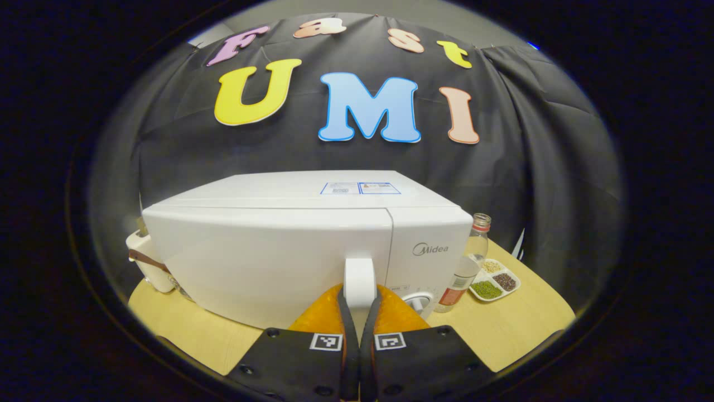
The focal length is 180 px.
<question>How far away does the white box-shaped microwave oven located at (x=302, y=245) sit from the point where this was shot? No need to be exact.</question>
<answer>The white box-shaped microwave oven located at (x=302, y=245) sits about 0.13 m away.</answer>
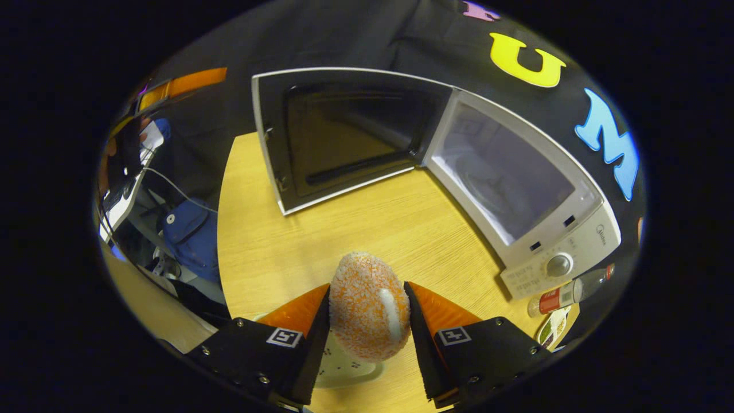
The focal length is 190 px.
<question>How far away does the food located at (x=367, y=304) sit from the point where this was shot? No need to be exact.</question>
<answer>The food located at (x=367, y=304) sits about 0.10 m away.</answer>
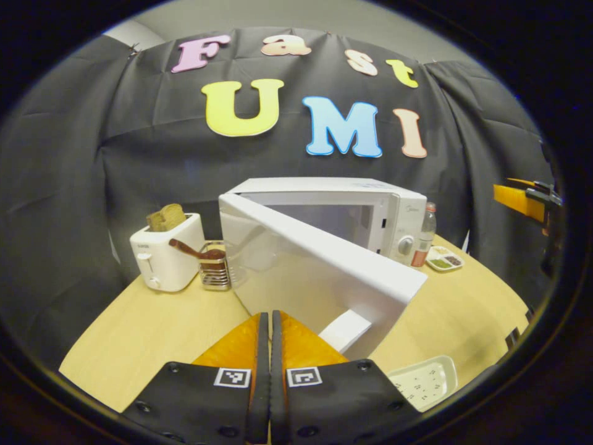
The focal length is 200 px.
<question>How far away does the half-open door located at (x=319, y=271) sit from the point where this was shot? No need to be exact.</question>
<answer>The half-open door located at (x=319, y=271) sits about 0.15 m away.</answer>
